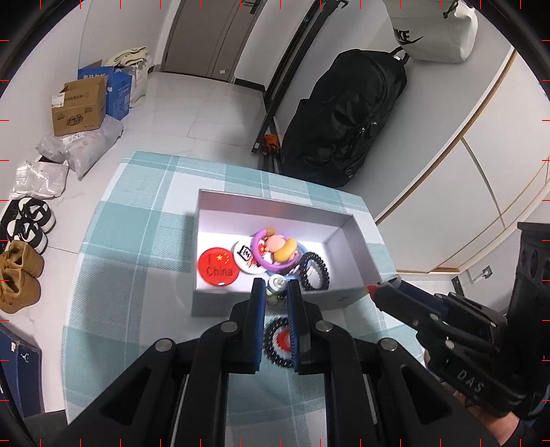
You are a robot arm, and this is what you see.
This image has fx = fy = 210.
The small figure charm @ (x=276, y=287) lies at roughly 12cm from the camera.
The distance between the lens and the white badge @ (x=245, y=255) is 21cm.
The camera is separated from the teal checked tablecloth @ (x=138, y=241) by 18cm.
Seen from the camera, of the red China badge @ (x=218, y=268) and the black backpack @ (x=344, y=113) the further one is the black backpack.
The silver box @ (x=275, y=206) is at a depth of 21cm.
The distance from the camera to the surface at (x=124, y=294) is 15cm.
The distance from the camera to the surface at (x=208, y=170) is 29cm.
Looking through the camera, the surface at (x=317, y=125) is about 46cm away.
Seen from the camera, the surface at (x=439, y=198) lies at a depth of 44cm.
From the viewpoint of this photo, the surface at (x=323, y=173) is 52cm away.
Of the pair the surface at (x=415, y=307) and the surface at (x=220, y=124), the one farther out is the surface at (x=220, y=124).
